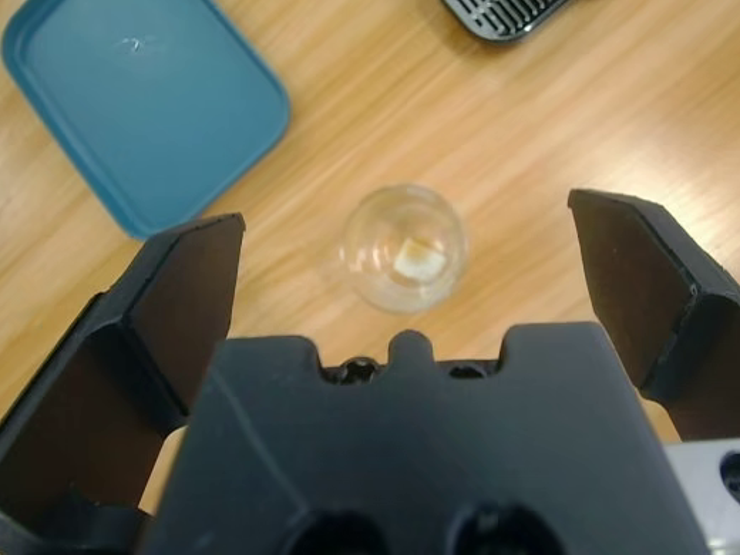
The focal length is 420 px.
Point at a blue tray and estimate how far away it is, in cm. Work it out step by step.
Location: (161, 106)
Edges: (60, 142), (220, 11)
Size in the image = sqrt((220 - 60)^2 + (142 - 11)^2) = 207 px
Physical size: about 16.8 cm
Distance = focal length * physical size / size in the image = 420 * 16.8 / 207 = 34.1 cm
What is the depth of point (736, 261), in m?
0.284
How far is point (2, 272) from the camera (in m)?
0.350
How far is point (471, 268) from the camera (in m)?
0.305
